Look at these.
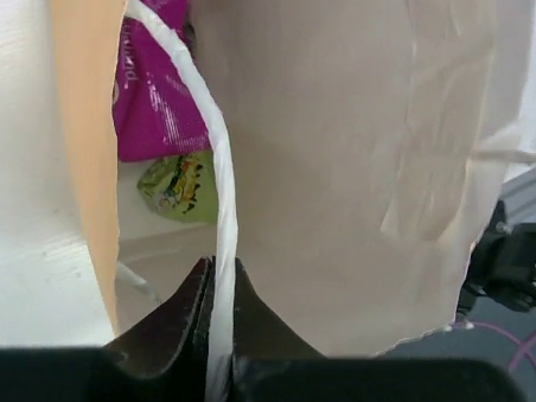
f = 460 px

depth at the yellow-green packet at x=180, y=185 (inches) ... 15
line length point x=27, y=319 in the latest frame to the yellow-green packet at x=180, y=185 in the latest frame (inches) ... 6
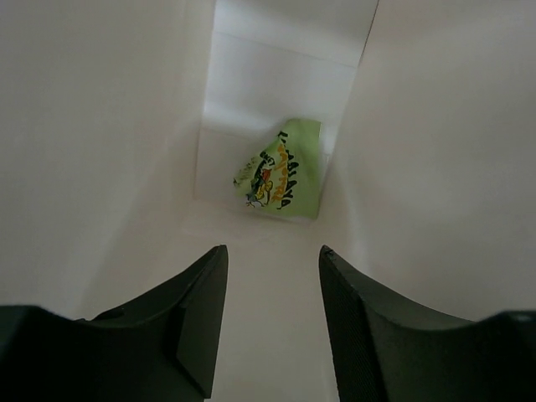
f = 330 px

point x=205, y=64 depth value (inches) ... 10
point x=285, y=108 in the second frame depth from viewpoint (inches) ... 10
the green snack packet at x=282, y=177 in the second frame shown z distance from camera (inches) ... 11
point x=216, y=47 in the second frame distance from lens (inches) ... 10
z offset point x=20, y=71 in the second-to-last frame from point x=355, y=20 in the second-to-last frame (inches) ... 3
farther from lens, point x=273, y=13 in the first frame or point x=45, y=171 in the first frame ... point x=45, y=171 in the first frame
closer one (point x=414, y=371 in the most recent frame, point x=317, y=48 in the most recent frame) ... point x=414, y=371 in the most recent frame
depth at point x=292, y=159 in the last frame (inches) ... 11
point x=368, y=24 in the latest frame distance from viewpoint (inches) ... 9
